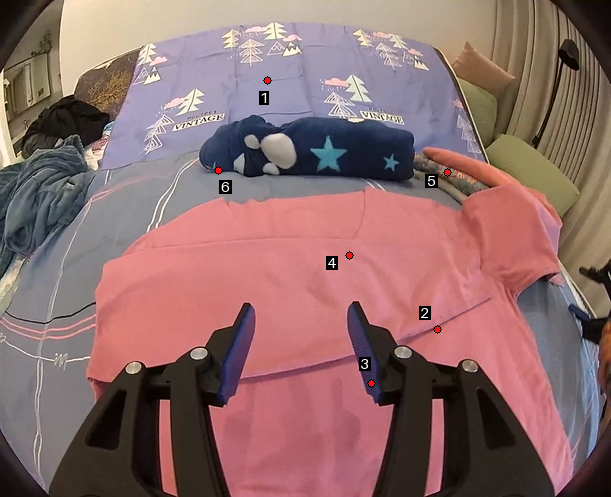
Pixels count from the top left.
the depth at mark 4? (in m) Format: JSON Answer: {"value_m": 0.212}
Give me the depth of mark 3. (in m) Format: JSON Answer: {"value_m": 0.071}
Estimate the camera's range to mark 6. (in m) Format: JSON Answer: {"value_m": 0.372}
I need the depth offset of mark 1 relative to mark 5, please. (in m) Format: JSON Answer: {"value_m": 0.307}
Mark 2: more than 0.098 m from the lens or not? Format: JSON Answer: {"value": true}
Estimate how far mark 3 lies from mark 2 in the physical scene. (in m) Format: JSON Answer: {"value_m": 0.124}
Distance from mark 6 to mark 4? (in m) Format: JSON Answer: {"value_m": 0.285}
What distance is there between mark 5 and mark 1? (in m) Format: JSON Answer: {"value_m": 0.649}
